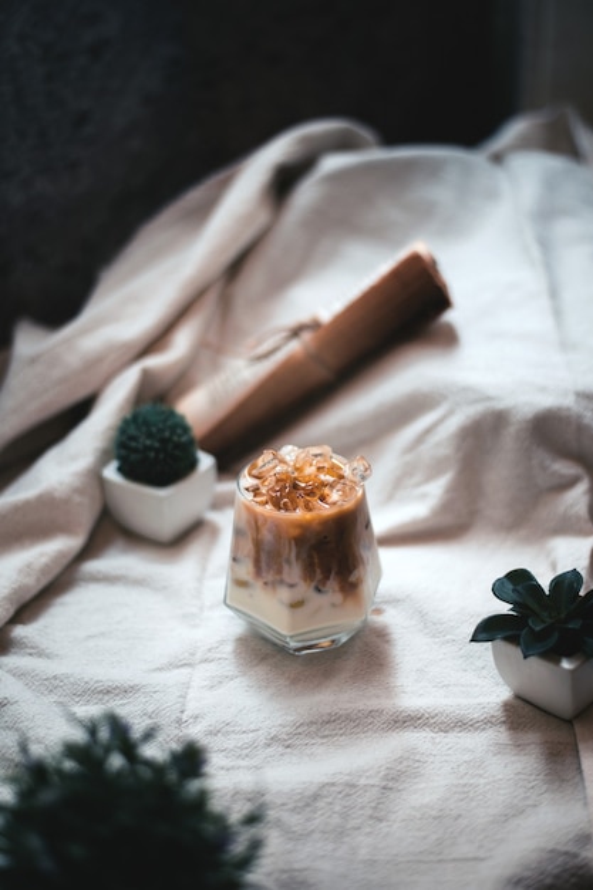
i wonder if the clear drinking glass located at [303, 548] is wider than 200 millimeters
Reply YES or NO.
NO
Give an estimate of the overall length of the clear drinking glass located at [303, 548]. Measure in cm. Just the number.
9.8
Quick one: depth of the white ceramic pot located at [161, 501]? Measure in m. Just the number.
0.732
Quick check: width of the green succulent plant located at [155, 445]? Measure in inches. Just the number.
1.8
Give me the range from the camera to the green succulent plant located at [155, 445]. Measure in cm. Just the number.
72.9
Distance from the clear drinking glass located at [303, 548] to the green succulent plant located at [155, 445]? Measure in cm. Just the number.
13.0
